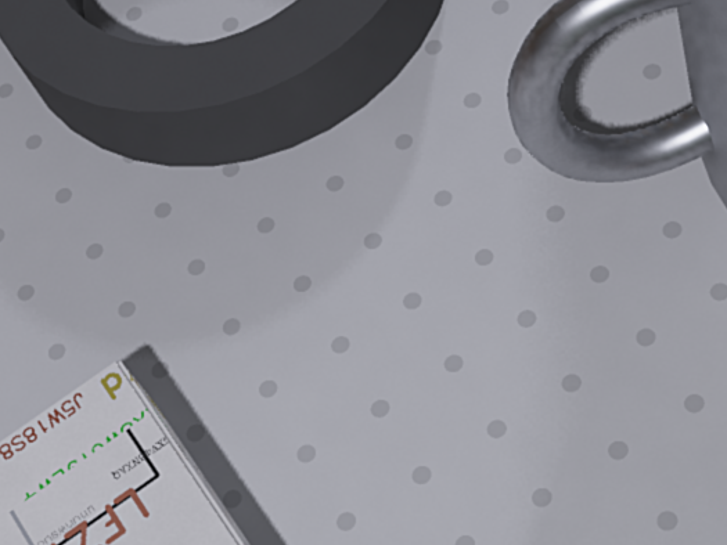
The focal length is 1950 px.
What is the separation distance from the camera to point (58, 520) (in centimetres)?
39.0

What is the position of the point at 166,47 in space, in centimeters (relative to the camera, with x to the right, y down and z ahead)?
(-4.4, -5.0, 43.7)

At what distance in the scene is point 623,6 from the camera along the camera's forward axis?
347mm

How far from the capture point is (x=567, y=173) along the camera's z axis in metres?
0.39

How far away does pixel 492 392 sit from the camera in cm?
40.6

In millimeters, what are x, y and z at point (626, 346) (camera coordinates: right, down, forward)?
(54, 15, 403)

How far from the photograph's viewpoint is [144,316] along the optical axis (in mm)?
434

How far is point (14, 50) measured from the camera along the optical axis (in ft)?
1.47

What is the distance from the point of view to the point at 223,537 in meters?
0.38

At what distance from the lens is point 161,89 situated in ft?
1.42

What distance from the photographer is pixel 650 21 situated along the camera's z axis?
0.44m

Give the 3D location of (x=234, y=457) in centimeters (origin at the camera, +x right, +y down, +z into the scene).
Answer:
(-2.7, 3.9, 41.3)
